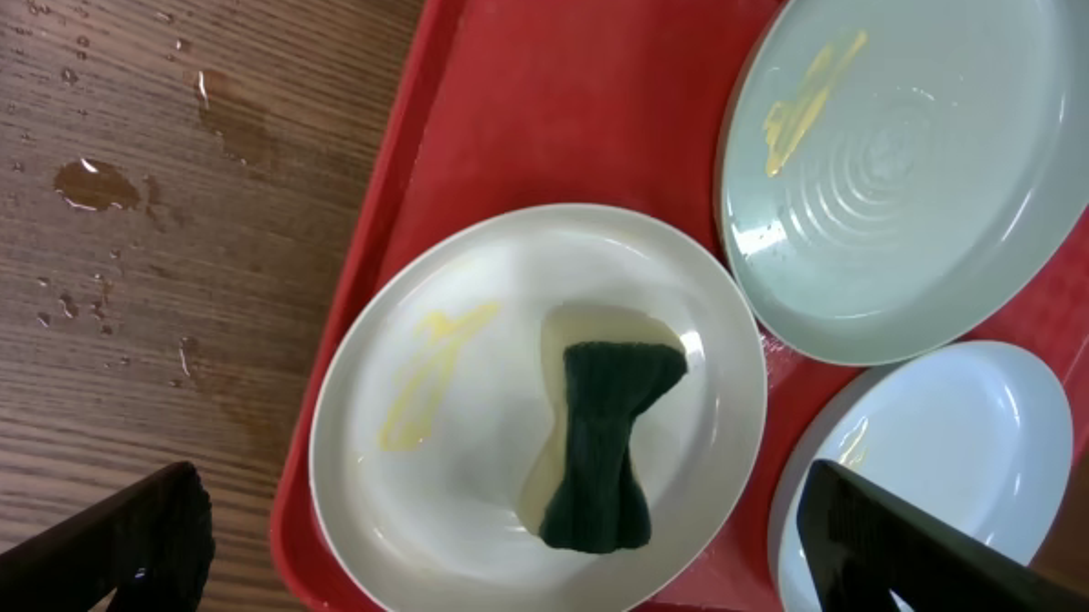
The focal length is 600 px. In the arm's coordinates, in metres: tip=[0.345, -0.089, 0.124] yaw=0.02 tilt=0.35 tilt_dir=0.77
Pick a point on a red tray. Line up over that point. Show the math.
Red tray: at (580, 52)
Going straight down, the gripper lands at: (408, 298)
Error right in the image ≈ 0.065 m
Error up in the image ≈ 0.091 m
Image right, in the arm's axes = (cos(yaw), sin(yaw)) = (cos(0.02), sin(0.02)) = (1.000, 0.020)
Image up, in the arm's axes = (-sin(yaw), cos(yaw)) = (-0.020, 1.000)
Move = error right · image right + error up · image up = 0.065 · (1.000, 0.020) + 0.091 · (-0.020, 1.000) = (0.063, 0.092) m
New position = tip + move = (0.345, -0.089) + (0.063, 0.092) = (0.408, 0.003) m
Length of the move = √(0.063² + 0.092²) = 0.112 m
Lined up before the move (within 0.02 m)? 0.112 ≥ 0.02, so no
